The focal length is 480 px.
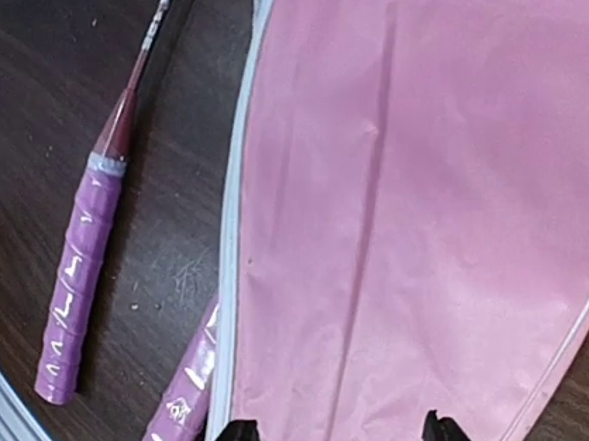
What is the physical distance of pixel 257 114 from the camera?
200 millimetres

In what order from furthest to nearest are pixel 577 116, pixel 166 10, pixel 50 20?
1. pixel 50 20
2. pixel 166 10
3. pixel 577 116

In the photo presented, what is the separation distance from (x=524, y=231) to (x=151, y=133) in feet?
0.69

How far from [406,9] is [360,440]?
7.63 inches

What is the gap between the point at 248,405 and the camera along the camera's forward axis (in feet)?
0.70

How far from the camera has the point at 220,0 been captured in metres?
0.26

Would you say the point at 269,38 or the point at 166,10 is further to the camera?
the point at 166,10

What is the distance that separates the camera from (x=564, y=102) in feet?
0.55

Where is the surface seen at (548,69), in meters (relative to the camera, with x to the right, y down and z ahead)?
(0.104, -0.061, 0.169)

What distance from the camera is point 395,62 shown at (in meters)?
0.19

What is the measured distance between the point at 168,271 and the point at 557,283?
0.661ft

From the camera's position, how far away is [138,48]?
0.914 feet

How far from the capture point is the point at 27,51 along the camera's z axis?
329mm

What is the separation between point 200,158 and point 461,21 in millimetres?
153

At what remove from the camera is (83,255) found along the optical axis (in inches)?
10.55

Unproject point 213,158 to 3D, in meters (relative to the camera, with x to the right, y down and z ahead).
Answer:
(-0.044, -0.033, 0.255)

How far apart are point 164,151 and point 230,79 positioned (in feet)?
0.19

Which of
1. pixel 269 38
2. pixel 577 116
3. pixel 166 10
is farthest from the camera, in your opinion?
pixel 166 10

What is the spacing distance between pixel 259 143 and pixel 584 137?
136 millimetres

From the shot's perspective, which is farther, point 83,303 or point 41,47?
point 41,47

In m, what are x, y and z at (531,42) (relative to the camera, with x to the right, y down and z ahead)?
(0.098, -0.073, 0.171)

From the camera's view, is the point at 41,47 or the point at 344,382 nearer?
the point at 344,382

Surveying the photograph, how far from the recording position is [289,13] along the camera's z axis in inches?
7.63
